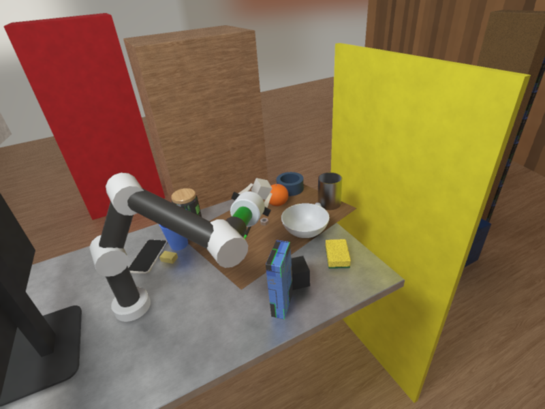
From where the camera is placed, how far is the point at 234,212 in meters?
0.812

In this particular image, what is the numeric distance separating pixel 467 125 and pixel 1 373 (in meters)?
1.139

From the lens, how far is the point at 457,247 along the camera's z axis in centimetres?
99.6

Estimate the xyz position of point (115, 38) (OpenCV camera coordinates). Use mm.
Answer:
(-1087, -1148, 2311)

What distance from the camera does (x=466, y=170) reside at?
0.889m

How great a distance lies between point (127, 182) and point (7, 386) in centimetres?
50.9

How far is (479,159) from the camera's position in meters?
0.849

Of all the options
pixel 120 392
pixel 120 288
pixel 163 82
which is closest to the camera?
pixel 120 392

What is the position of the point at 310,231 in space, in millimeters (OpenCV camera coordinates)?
(116, 81, 1009)

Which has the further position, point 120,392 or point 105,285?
point 105,285

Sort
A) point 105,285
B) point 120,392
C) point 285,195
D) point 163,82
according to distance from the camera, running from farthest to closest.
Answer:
point 163,82, point 285,195, point 105,285, point 120,392

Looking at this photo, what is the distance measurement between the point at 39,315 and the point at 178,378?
35.6 cm

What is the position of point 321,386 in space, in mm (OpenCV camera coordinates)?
(231, 849, 1561)

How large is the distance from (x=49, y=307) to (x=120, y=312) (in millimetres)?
238

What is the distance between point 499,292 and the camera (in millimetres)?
1931

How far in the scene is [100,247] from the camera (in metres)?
0.749

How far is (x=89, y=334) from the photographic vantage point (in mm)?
825

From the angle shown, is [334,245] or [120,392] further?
[334,245]

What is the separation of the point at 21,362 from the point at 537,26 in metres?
2.448

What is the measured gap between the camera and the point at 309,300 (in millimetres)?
864

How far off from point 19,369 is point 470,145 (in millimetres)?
1201

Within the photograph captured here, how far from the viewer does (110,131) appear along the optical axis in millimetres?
2572
